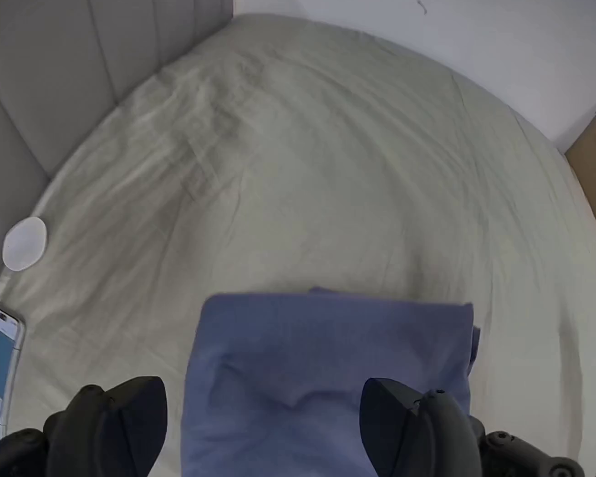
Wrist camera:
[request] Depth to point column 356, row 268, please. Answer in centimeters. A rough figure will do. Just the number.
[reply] 24
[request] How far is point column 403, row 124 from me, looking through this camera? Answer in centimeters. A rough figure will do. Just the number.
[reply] 38
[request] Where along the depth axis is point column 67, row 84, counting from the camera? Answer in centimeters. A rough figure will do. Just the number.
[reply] 20
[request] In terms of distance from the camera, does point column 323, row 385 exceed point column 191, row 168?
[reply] no
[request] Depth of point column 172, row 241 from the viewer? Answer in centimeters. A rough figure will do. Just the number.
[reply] 22
